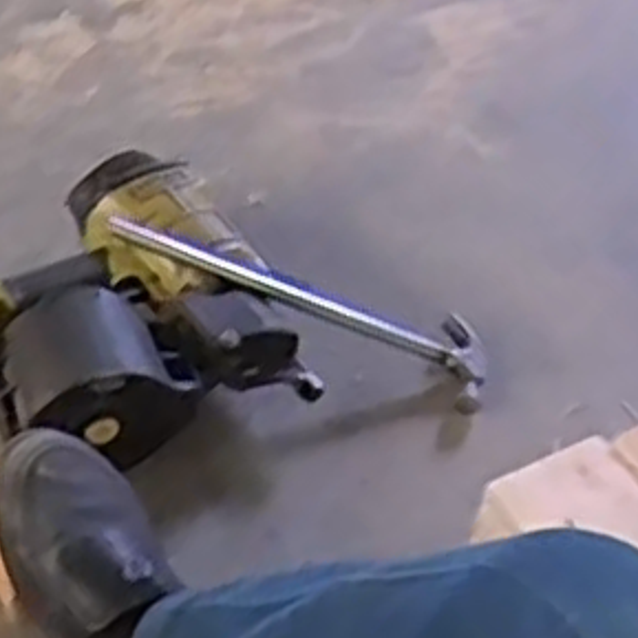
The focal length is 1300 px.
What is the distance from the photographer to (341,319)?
45.76 inches

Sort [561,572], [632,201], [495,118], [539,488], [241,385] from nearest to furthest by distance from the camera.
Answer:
1. [561,572]
2. [539,488]
3. [241,385]
4. [632,201]
5. [495,118]

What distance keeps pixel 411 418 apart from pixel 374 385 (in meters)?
0.044

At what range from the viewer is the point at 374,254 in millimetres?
1305

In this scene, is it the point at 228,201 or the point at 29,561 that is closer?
the point at 29,561

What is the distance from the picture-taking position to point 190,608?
32.17 inches

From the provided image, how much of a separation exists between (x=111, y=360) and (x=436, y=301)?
37.6 centimetres

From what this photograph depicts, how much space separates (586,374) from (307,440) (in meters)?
0.285

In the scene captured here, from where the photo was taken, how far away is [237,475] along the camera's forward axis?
3.667ft

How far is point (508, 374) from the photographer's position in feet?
4.118

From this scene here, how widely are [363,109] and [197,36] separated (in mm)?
227

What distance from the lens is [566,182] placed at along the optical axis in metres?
1.379

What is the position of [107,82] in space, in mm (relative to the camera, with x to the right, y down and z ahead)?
(-244, -272, 1484)

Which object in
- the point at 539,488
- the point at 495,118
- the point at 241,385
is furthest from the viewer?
the point at 495,118

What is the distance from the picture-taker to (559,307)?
1269 millimetres

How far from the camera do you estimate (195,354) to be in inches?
43.24

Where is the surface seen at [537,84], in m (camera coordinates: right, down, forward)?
(0.262, -0.281, 1.538)

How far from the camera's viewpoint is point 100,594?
0.888 metres

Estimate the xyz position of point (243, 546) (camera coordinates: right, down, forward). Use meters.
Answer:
(-0.061, 0.184, 1.065)

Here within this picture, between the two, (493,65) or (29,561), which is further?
(493,65)

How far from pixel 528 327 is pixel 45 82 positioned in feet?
2.171

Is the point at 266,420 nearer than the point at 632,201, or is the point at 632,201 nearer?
the point at 266,420

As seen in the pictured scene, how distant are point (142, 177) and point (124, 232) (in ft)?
0.295
